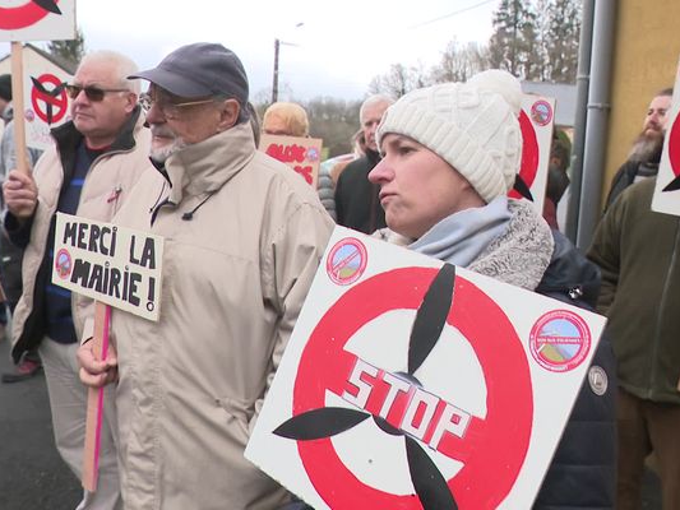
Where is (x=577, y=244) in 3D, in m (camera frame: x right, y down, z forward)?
(1.70, -0.08, 4.90)

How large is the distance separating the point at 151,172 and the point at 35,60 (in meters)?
5.05

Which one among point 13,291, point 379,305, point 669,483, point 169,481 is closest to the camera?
point 379,305

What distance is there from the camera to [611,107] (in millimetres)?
4643

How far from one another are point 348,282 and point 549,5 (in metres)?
25.9

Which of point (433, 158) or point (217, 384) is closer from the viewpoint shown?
point (433, 158)

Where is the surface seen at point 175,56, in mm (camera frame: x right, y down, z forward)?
(-455, -549, 1908)

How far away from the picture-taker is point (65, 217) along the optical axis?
204 centimetres

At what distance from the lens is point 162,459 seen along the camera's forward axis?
1836 mm

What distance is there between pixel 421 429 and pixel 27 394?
4427 millimetres

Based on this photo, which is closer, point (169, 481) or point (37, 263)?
point (169, 481)

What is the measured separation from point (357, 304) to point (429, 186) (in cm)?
30

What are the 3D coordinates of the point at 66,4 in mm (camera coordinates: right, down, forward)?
(-1019, -936, 2583)

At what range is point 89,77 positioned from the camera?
109 inches

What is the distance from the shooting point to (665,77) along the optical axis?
425cm

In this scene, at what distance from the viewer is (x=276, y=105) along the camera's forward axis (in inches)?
180

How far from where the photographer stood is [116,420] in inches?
85.8

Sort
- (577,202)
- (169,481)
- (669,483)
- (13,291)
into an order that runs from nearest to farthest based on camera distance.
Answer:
(169,481), (669,483), (13,291), (577,202)

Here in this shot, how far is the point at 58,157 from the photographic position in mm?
2918

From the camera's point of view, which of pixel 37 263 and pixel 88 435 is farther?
pixel 37 263

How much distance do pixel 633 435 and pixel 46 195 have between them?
252 centimetres

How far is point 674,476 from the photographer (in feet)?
8.21

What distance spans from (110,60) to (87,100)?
19 centimetres
